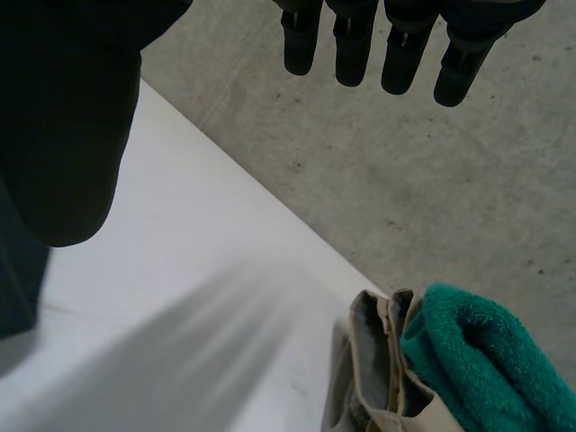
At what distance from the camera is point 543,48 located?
1.750 ft

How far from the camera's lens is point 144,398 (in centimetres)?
21.4

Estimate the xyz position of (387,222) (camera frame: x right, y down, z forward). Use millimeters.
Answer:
(187, 18, 646)

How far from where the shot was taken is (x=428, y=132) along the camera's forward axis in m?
0.600

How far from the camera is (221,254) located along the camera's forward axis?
0.398 metres

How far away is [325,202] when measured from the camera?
0.674 meters

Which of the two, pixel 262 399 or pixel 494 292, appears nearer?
pixel 262 399

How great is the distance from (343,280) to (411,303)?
0.254m

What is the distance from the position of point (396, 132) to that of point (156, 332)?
1.682 ft

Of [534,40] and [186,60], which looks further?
[186,60]

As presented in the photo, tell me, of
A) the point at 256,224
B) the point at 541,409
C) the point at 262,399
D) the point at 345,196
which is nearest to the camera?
the point at 541,409

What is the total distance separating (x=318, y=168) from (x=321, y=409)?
1.455ft

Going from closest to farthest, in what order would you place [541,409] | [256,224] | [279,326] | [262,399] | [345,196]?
1. [541,409]
2. [262,399]
3. [279,326]
4. [256,224]
5. [345,196]

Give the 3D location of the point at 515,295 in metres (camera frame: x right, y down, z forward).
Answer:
(0.394, 0.141, 0.600)

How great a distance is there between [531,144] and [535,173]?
0.153 feet

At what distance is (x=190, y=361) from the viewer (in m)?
0.256

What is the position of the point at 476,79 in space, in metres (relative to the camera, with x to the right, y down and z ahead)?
(0.309, -0.215, 0.567)

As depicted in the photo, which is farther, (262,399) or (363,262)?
(363,262)

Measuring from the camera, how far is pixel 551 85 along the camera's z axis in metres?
0.538

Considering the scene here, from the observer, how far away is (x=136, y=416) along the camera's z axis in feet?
0.667

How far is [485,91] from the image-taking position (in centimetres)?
56.5

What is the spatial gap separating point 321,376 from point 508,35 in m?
0.571

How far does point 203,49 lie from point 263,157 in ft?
0.803
